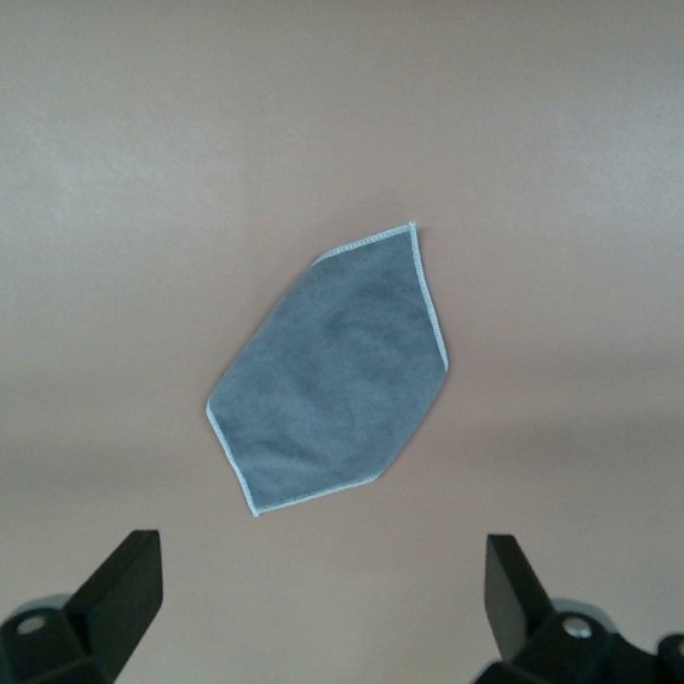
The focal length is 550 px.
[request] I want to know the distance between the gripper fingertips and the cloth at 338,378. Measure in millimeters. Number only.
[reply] 383
